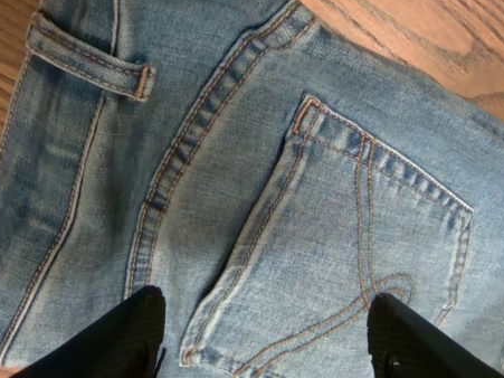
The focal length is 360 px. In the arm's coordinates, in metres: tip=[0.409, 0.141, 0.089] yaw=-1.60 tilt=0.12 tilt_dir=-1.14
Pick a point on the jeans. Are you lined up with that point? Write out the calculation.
Jeans: at (237, 164)
Going straight down, the gripper lands at: (252, 213)
Offset right in the image ≈ -0.006 m
Offset up in the image ≈ 0.019 m
Image right, in the arm's axes = (cos(yaw), sin(yaw)) = (cos(-1.60), sin(-1.60)) = (-0.029, -1.000)
Image up, in the arm's axes = (-sin(yaw), cos(yaw)) = (1.000, -0.029)
Move = offset right × image right + offset up × image up = -0.006 × (-0.029, -1.000) + 0.019 × (1.000, -0.029) = (0.019, 0.005) m
New position = tip + move = (0.409, 0.141) + (0.019, 0.005) = (0.428, 0.146) m
Length of the move = √(0.019² + 0.005²) = 0.01965 m
Lined up (within 0.02 m)? 0.01965 < 0.02, so yes
